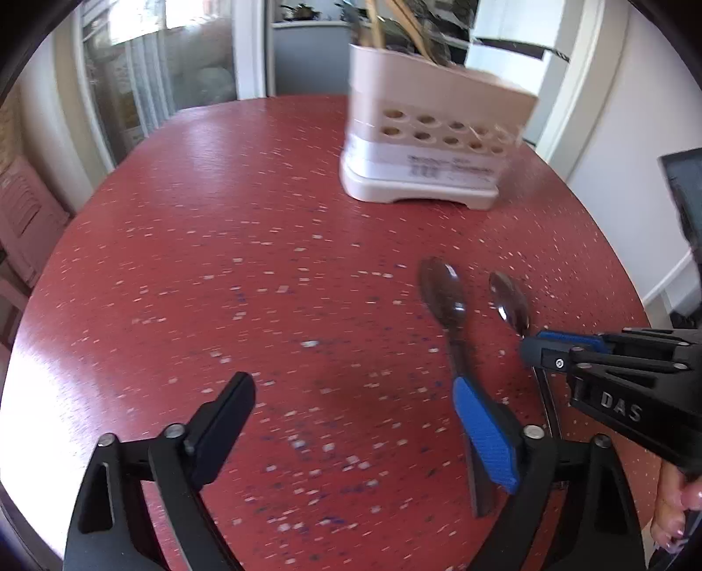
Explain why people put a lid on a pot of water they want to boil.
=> A lid traps heat and steam, so the water boils faster.
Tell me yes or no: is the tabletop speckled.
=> Yes, the tabletop is covered in small speckles.
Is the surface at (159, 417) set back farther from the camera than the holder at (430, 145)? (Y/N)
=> N
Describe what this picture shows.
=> A black gripper reaches over a reddish table with two spoons lying on it and a pale utensil container standing near the far edge, while another black device and part of a hand appear at the right.
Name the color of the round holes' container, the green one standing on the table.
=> The container with the round holes is not green; it is a pale pinkish-white.
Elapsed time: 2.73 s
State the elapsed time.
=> The elapsed time is 2.73 s.
